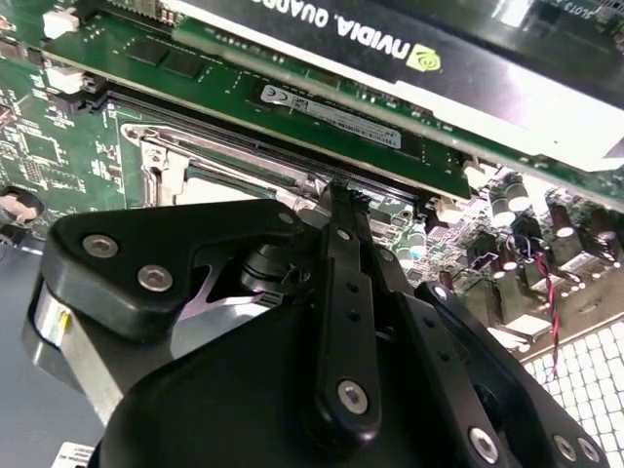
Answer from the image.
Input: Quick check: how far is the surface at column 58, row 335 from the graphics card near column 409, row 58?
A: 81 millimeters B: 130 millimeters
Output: A
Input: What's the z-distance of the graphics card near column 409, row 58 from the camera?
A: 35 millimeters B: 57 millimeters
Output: B
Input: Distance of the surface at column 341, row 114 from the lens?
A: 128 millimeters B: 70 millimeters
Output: A
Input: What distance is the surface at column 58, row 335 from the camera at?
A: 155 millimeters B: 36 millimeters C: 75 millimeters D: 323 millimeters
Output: C
